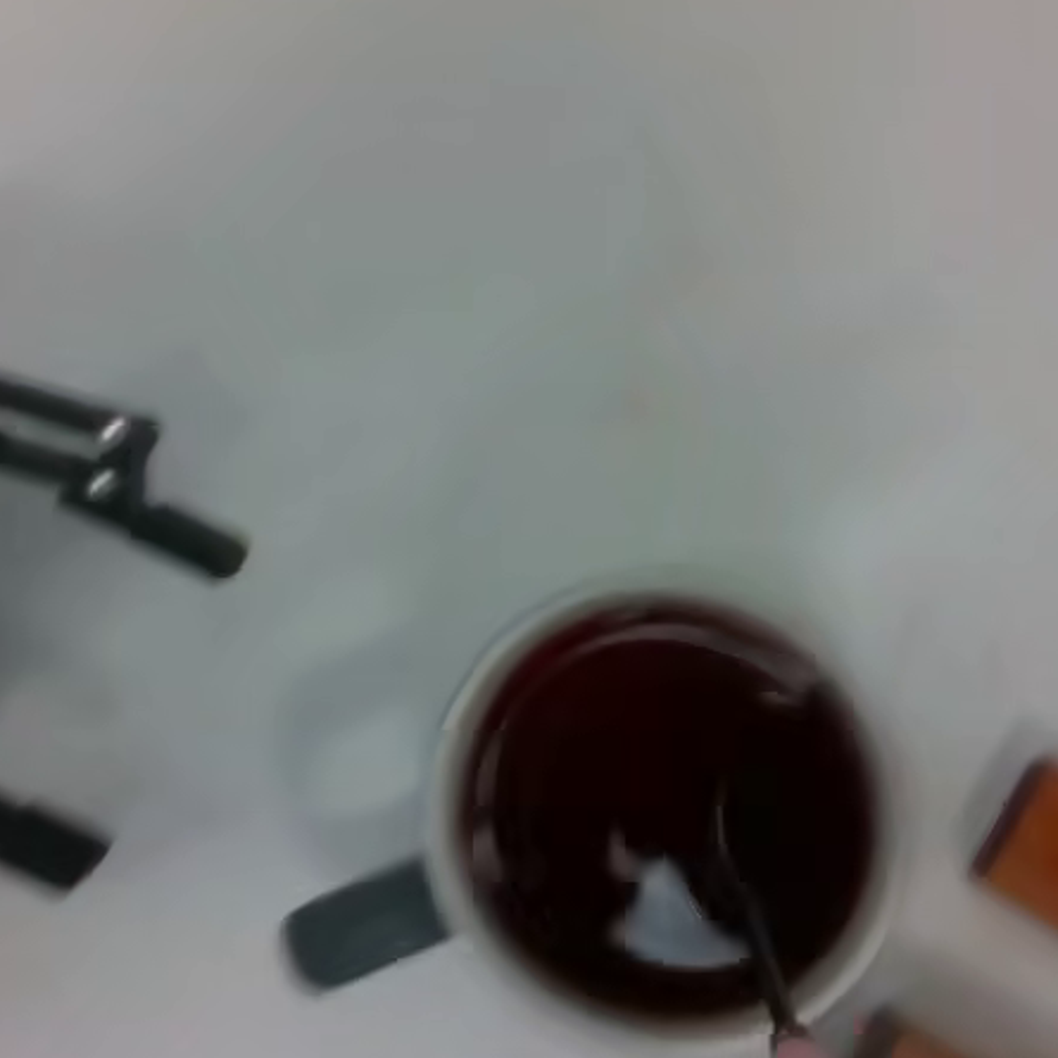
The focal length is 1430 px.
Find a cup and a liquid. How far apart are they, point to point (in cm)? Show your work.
Cup: at (417, 921), depth ≈ 30.8 cm
Liquid: at (650, 712), depth ≈ 27.4 cm
Difference in the image plane ≈ 6.7 cm
Depth difference = 30.8 - 27.4 = 3.4 cm
Straight-line distance = sqrt(difference in the image plane^2 + depth difference^2) = sqrt(6.7^2 + 3.4^2) = 7.5 cm
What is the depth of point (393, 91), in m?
0.357
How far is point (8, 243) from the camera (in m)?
0.359
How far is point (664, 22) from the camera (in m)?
0.354
